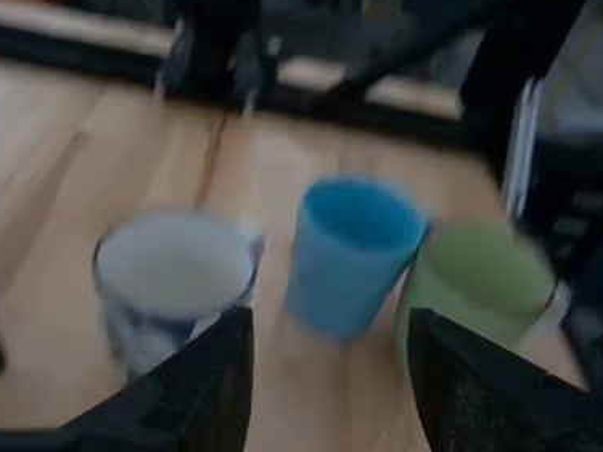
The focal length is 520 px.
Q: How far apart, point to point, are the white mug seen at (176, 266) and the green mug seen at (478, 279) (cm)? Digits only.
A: 21.7
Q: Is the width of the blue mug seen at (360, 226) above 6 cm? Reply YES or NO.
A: YES
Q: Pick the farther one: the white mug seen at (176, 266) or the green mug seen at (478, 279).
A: green mug
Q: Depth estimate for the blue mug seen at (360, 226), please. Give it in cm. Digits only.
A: 41.2
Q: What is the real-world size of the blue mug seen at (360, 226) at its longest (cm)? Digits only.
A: 11.9
